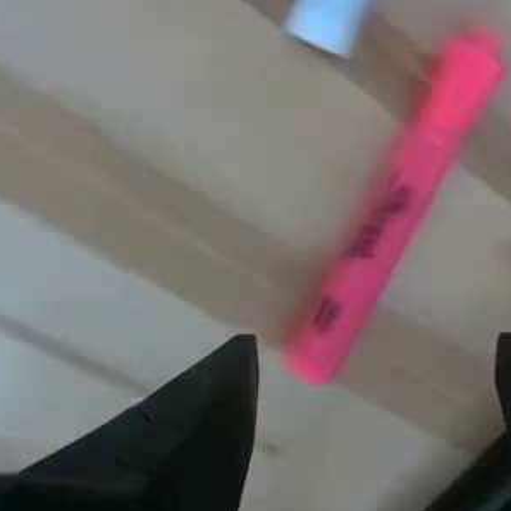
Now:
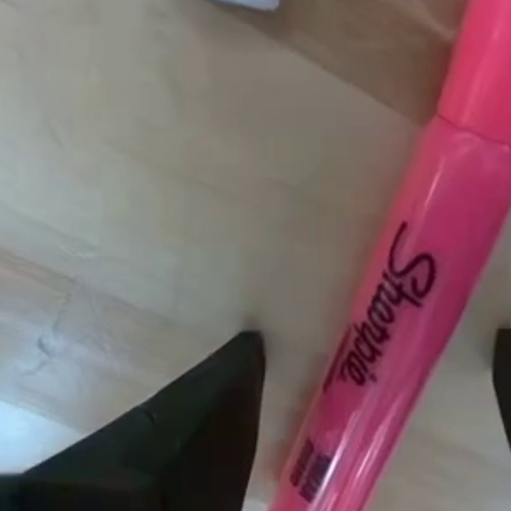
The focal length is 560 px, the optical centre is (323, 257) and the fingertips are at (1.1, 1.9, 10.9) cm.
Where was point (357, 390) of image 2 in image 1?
[360, 262]
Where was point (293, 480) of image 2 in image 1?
[315, 323]
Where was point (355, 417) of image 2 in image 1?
[356, 278]
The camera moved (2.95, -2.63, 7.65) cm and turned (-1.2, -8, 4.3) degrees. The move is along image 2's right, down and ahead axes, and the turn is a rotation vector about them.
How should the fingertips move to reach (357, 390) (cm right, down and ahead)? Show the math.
In image 1: (360, 262)
Lens distortion: small
Without the rotation = (360, 262) rotated by (1.2, 8, -4.3) degrees = (440, 244)
Shift in y = 244 - 390 = -146 px
Pixels from centre = 244 - 257 = -13 px
Depth = (focal length × move down - pixels from centre × move ahead) / shift = (560 × (-2.63) - (-13) × 7.65) / (-146) = (-1472.8 - (-99.45)) / (-146) = -1373.35 / (-146) = 9.4 cm
Right of the camera = (x - centre x) × depth / focal length = (357 - 323) × 9.4 / 560 = 0.6 cm
Down from the camera = (y - centre y) × depth / focal length = (390 - 257) × 9.4 / 560 = 2.2 cm
From the fingertips = (right, down, depth) - fingertips = (0.6, 2.2, 9.4) - (1.1, 1.9, 10.9) = (-0.5, 0.3, -1.5) cm
Between the fingers? yes
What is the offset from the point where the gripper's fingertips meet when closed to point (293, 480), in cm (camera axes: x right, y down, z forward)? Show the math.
In image 1: (315, 323)
Lens distortion: small
Without the rotation = (315, 323) rotated by (1.2, 8, -4.3) degrees = (398, 309)
Shift in y = 309 - 480 = -171 px
Pixels from centre = 309 - 257 = 52 px
Depth = (focal length × move down - pixels from centre × move ahead) / shift = (560 × (-2.63) - 52 × 7.65) / (-171) = (-1472.8 - 397.8) / (-171) = -1870.6 / (-171) = 10.9 cm
Right of the camera = (x - centre x) × depth / focal length = (293 - 323) × 10.9 / 560 = -0.6 cm
Down from the camera = (y - centre y) × depth / focal length = (480 - 257) × 10.9 / 560 = 4.3 cm
From the fingertips = (right, down, depth) - fingertips = (-0.6, 4.3, 10.9) - (1.1, 1.9, 10.9) = (-1.7, 2.4, 0.0) cm
Between the fingers? no
